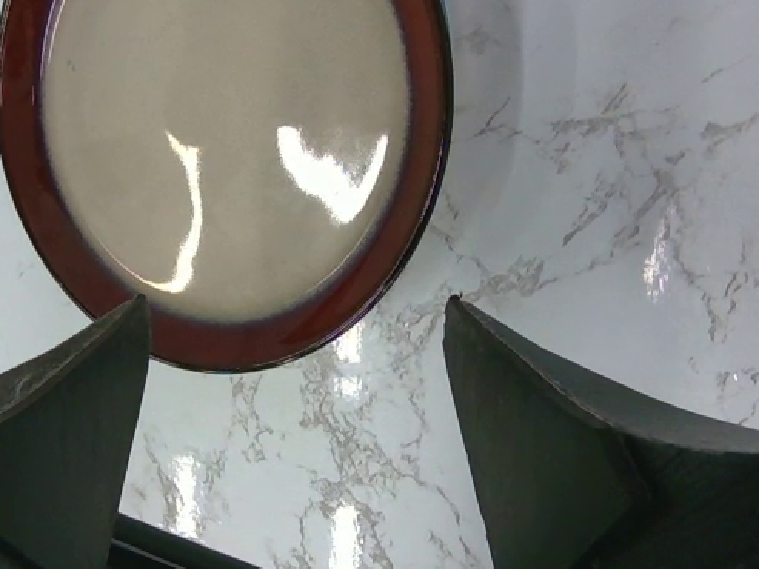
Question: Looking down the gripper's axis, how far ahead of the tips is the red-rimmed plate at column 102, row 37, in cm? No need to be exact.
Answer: ~14 centimeters

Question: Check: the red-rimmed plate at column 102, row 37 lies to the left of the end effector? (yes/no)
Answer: Yes

